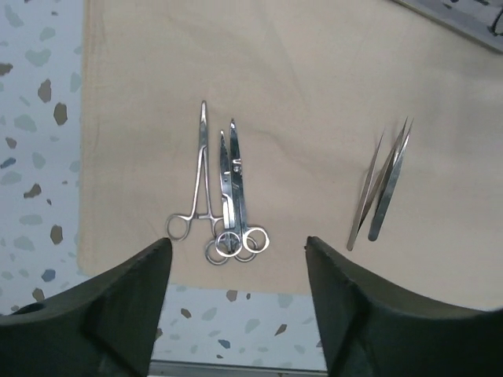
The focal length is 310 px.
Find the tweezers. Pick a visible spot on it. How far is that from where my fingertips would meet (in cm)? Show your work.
Where the fingertips would meet: pixel (239, 241), depth ≈ 14.8 cm
Tweezers: pixel (385, 184), depth ≈ 31.8 cm
Forward = object depth - fingertip depth = 31.8 - 14.8 = 17.0 cm
Right of the fingertips ≈ 14.2 cm
Down from the fingertips ≈ -3.2 cm
Total distance = √(forward² + right² + down²) = √(17.0² + 14.2² + (-3.2)²) = 22.4 cm
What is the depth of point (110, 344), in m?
0.081
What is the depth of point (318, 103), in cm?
29.7
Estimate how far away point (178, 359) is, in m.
0.342
